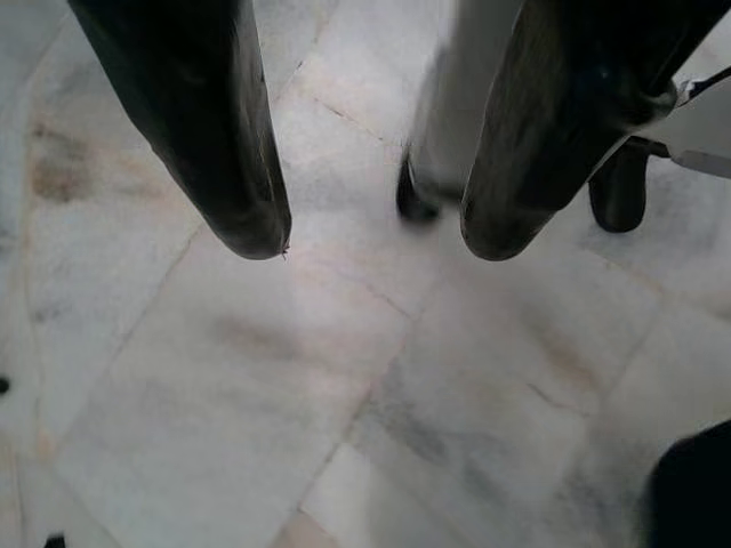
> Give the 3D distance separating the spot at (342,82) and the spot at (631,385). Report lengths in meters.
~0.533 m
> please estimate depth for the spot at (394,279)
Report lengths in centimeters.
~58.2 cm
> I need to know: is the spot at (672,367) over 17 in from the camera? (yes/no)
yes
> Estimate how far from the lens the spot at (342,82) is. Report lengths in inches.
~23.0 in
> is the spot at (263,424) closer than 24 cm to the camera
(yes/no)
no
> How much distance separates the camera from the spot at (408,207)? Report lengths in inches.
~22.8 in
